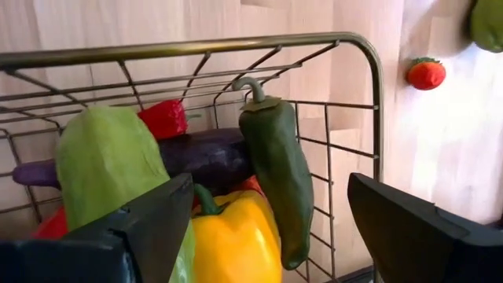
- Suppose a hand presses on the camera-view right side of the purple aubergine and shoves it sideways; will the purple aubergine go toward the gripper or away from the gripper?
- Away from the gripper.
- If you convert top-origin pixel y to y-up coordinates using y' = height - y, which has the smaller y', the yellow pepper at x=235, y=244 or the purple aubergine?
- The yellow pepper.
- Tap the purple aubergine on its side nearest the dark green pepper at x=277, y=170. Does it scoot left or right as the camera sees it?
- Left.
